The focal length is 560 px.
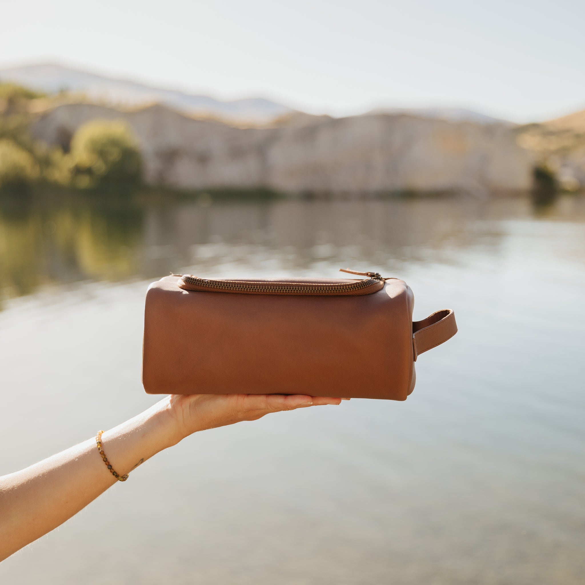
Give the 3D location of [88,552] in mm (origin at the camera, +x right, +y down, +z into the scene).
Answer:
(-898, 1145, 2469)

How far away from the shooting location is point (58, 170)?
3534 centimetres

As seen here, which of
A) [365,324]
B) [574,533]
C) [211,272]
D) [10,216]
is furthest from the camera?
[10,216]

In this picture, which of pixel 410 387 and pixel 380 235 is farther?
pixel 380 235

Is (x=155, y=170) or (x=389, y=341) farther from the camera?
(x=155, y=170)

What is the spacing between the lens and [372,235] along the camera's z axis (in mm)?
16062

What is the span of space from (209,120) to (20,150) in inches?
731

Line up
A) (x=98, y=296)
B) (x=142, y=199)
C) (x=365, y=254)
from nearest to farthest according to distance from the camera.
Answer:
1. (x=98, y=296)
2. (x=365, y=254)
3. (x=142, y=199)

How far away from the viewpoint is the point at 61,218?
73.7 ft

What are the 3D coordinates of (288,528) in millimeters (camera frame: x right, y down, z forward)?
(-19, 1096, 2600)

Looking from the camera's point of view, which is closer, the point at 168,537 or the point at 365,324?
the point at 365,324

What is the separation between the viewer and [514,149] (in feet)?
161

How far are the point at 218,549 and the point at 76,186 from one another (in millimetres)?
35724

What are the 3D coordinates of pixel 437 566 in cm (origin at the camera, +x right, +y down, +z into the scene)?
(61, 114, 234)

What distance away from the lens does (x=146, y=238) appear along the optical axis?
15000mm

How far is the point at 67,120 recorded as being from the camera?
4416cm

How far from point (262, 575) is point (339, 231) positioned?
1539 centimetres

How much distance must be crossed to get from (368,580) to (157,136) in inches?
1907

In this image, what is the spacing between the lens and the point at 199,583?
226cm

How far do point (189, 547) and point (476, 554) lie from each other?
1248 millimetres

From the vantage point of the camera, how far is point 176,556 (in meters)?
2.42

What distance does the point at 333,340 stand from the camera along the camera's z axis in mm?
1491

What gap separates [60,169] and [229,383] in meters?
37.8
